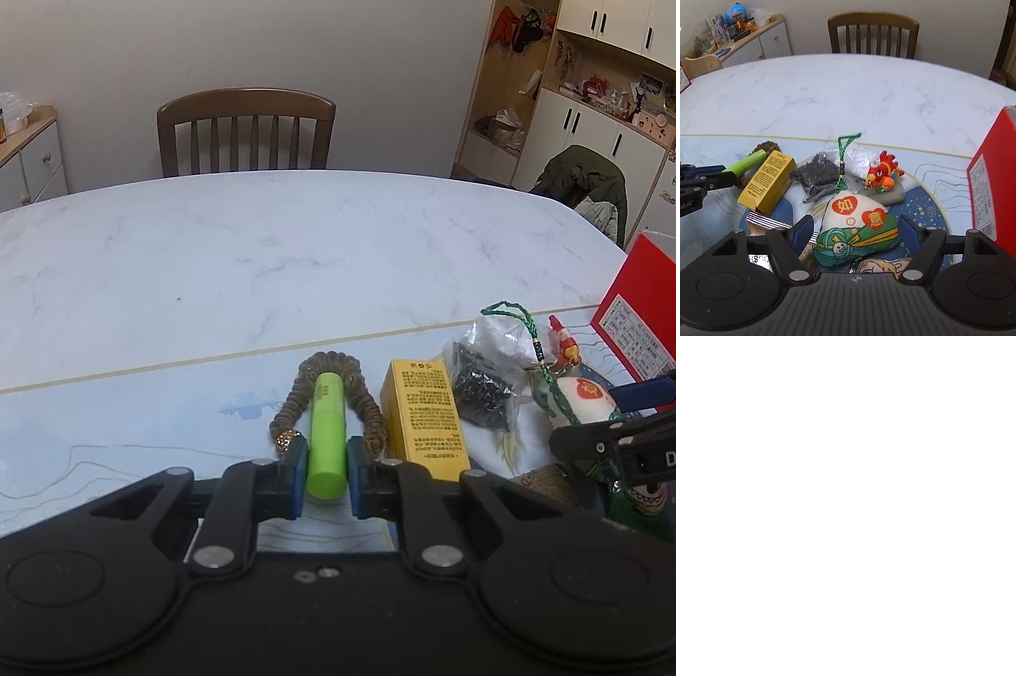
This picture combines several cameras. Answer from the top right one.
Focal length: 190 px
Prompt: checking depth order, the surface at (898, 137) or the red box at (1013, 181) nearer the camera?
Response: The red box at (1013, 181) is the nearer one.

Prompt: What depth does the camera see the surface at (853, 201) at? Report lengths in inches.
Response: That's 6.5 in.

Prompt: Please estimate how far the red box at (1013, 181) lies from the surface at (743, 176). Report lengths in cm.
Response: Around 29.7 cm, point to point.

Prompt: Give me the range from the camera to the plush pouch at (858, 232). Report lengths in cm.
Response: Close to 14.9 cm.

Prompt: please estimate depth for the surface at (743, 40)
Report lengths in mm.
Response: It's about 633 mm away.

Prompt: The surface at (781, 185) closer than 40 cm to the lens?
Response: yes

